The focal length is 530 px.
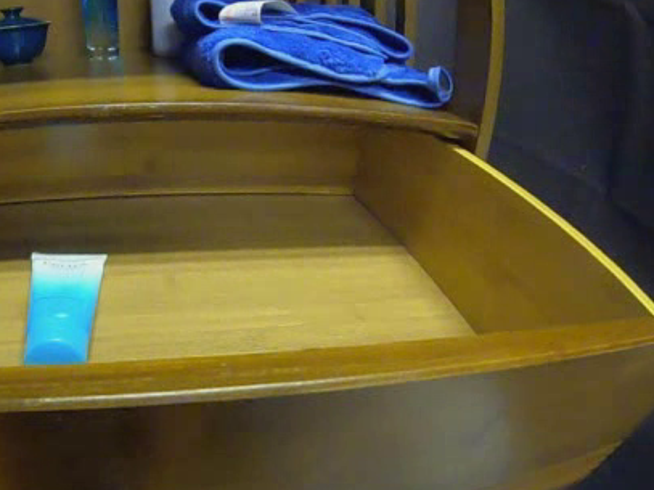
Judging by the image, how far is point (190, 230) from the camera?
364 mm

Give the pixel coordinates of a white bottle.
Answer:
[161,0]

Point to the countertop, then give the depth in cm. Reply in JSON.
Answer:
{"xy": [73, 100], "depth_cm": 26.5}

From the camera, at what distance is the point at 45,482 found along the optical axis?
99 mm

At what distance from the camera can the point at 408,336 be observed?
0.308 metres

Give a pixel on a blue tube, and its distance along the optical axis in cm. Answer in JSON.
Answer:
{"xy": [65, 309], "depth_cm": 24.9}

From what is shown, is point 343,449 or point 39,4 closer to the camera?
point 343,449

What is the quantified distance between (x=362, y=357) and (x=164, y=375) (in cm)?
4.9

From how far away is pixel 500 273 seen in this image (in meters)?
0.308

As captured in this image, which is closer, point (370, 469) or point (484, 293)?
point (370, 469)

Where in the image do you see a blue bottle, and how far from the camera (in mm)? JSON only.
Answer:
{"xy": [98, 2], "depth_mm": 437}

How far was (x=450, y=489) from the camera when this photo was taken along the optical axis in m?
0.166

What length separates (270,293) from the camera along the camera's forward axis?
317 mm

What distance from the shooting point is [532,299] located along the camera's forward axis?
0.921 feet

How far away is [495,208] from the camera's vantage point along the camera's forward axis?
308 mm

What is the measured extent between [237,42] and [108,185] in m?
0.172

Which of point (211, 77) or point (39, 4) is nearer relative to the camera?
point (211, 77)

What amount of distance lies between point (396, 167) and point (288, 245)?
115 millimetres

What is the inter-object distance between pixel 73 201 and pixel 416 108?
273mm

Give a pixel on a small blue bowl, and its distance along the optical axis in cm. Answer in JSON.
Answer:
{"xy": [15, 36], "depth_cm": 38.9}

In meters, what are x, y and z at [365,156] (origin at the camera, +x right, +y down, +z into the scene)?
(0.038, -0.086, 0.452)

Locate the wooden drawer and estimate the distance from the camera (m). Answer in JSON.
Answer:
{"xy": [90, 455], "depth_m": 0.100}

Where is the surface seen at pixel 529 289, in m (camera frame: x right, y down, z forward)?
(0.119, 0.021, 0.284)
